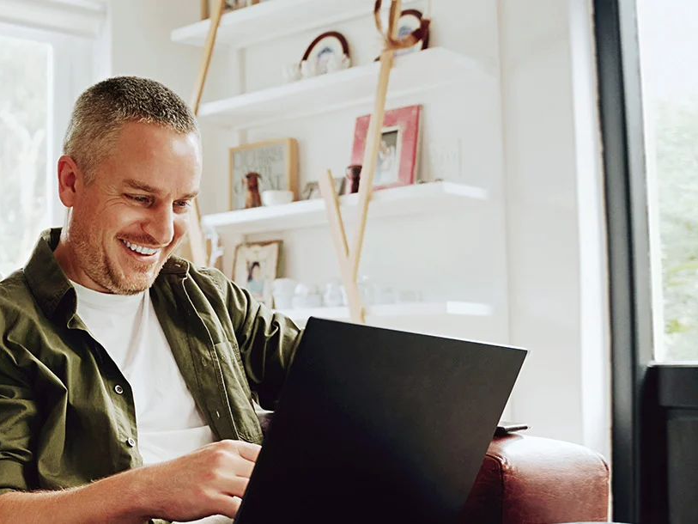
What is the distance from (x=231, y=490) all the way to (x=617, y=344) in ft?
6.48

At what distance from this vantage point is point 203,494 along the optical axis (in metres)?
1.25

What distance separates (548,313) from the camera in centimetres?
314

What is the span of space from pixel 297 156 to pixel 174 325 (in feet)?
6.85

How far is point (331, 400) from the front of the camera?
3.99 ft

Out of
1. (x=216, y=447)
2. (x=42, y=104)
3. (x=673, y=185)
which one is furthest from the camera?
(x=42, y=104)

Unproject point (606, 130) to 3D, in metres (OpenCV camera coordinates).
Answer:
(0.57, -0.30, 3.15)

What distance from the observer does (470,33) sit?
332cm

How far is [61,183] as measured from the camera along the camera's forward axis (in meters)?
1.68

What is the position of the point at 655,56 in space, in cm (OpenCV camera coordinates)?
(67, -46, 313)

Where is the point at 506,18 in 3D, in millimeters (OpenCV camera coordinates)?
(364, -583, 3256)

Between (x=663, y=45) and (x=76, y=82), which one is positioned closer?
(x=663, y=45)

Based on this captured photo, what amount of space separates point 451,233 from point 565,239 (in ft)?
1.14

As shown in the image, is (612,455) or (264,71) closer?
(612,455)

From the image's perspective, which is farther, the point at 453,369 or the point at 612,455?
the point at 612,455

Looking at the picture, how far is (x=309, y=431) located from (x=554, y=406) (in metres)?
1.98

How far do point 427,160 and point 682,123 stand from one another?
628 mm

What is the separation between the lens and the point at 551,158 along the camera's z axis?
3.13 meters

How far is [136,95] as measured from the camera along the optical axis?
1652 mm

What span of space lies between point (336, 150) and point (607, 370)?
3.18 feet

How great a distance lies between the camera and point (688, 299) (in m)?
3.03

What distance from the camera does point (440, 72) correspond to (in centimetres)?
326

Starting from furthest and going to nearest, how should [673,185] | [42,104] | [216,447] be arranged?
[42,104] > [673,185] > [216,447]
